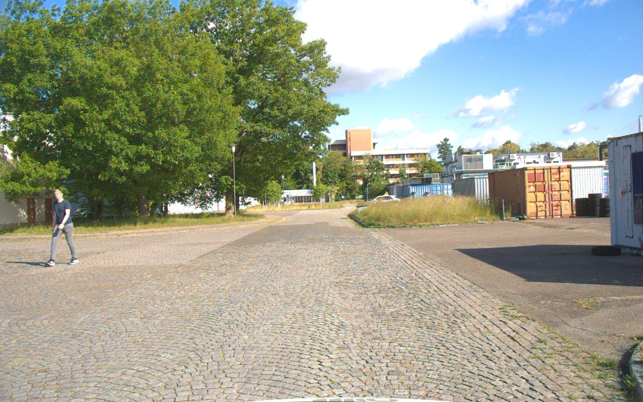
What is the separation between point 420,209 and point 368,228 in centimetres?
289

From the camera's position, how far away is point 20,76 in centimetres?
2687

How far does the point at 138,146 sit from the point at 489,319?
26108 millimetres

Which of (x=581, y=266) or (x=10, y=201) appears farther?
(x=10, y=201)

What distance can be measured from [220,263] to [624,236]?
9595 mm

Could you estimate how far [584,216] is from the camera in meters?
27.3

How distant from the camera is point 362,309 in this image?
7.63 m

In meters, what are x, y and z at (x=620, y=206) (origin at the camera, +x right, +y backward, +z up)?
(6.84, -12.62, -0.19)

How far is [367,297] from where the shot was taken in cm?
851

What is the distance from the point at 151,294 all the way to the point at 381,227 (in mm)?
19609

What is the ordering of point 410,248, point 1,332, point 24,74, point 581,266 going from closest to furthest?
point 1,332
point 581,266
point 410,248
point 24,74

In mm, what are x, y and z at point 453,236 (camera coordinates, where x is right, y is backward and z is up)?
(4606, -19668, -1328)

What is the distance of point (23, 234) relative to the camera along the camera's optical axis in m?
29.2

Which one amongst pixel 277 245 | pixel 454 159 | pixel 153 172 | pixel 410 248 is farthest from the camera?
pixel 454 159

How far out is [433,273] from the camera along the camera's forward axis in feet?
35.1

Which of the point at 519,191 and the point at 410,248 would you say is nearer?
the point at 410,248

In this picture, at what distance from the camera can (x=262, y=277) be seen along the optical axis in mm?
10951

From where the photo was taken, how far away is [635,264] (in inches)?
412

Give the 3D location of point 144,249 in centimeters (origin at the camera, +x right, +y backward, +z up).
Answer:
(-644, -1909, -173)

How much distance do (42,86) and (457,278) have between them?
2430 cm

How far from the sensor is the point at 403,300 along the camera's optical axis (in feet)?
27.0

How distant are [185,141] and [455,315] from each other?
964 inches

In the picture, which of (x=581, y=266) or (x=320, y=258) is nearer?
(x=581, y=266)
